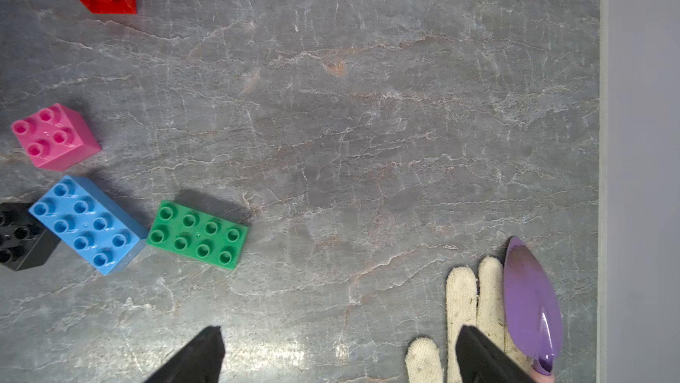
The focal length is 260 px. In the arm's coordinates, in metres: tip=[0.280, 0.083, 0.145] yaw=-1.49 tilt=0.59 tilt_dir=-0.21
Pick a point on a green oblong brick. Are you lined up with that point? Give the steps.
Green oblong brick: pixel (197, 235)
Going straight down, the gripper lands at: (310, 274)
Gap right in the picture ≈ -0.085 m
Gap up in the picture ≈ 0.032 m
Picture right, in the arm's axes = (cos(yaw), sin(yaw)) = (cos(-1.49), sin(-1.49)) = (0.081, -0.997)
Picture up, in the arm's axes = (-sin(yaw), cos(yaw)) = (0.997, 0.081)
Move = gap right · picture right + gap up · picture up = -0.085 · (0.081, -0.997) + 0.032 · (0.997, 0.081) = (0.025, 0.087) m
New position = tip + move = (0.280, 0.083) + (0.025, 0.087) = (0.305, 0.170) m
Length of the move = √(0.025² + 0.087²) = 0.091 m
Lined up (within 0.02 m)? 0.091 ≥ 0.02, so no
